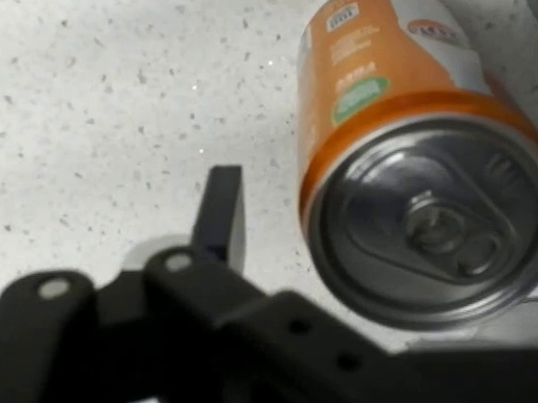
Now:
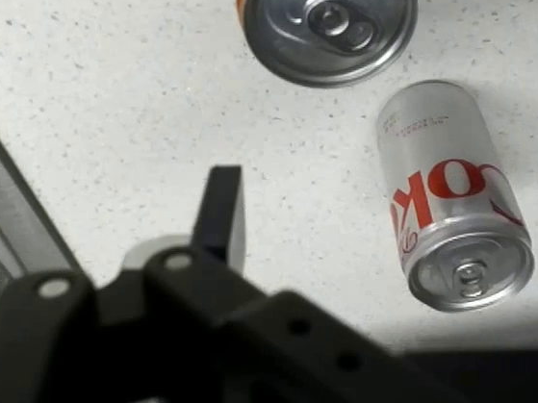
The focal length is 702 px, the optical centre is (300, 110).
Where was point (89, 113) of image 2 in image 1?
hidden
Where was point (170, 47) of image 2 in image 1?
hidden
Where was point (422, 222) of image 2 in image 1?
out of view
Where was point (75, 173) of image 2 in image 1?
out of view
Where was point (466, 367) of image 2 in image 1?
on the gripper
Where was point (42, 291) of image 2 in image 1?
on the gripper
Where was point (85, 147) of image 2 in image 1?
hidden
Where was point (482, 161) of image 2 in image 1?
out of view
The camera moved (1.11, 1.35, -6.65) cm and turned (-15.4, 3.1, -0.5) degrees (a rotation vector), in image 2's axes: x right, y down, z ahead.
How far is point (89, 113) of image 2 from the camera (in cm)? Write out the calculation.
In image 1: hidden, so can't triangulate
Estimated depth ≈ 36.8 cm
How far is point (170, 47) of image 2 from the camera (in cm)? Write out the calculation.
In image 1: hidden, so can't triangulate
Estimated depth ≈ 34.3 cm
